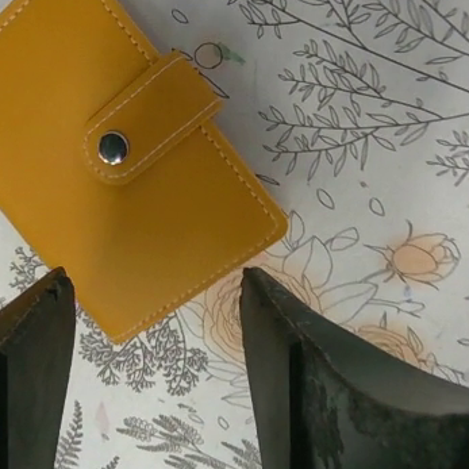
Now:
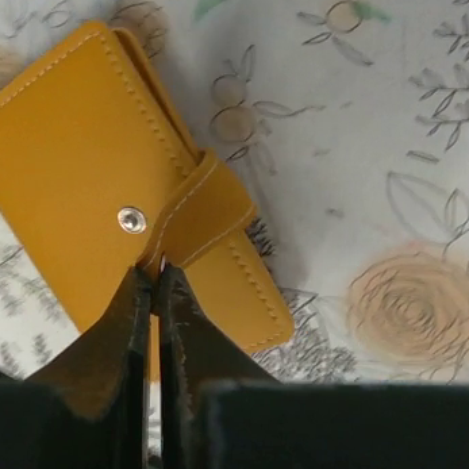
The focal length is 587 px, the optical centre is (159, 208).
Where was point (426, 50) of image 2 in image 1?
[271, 90]
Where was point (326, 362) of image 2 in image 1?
[182, 362]
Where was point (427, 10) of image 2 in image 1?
[273, 57]
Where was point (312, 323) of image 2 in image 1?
[172, 324]
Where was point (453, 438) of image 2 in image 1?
on the gripper
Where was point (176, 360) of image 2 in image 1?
on the gripper
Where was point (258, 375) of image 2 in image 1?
on the gripper
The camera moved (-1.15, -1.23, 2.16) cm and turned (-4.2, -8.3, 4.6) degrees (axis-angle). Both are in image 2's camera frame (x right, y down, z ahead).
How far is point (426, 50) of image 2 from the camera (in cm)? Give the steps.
In image 1: (271, 90)
Lens distortion: small
With the camera's turn undone = (271, 90) rotated by (4.2, 8.3, -4.6) degrees = (353, 26)
Parallax in x = 353 − 426 = -73 px
Pixels from centre = 353 − 159 = 194 px
Depth = (focal length × move right − pixels from centre × move ahead) / parallax = (587 × (-1.15) − 194 × 2.16) / (-73) = (-675.05 − 419.04) / (-73) = -1094.09 / (-73) = 15.0 cm
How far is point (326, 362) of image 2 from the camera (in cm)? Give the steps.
In image 1: (182, 362)
Lens distortion: small
With the camera's turn undone = (182, 362) rotated by (4.2, 8.3, -4.6) degrees = (278, 313)
Parallax in y = 313 − 362 = -49 px
Pixels from centre = 313 − 208 = 105 px
Depth = (focal length × move down − pixels from centre × move ahead) / parallax = (587 × (-1.23) − 105 × 2.16) / (-49) = (-722.01 − 226.8) / (-49) = -948.81 / (-49) = 19.4 cm
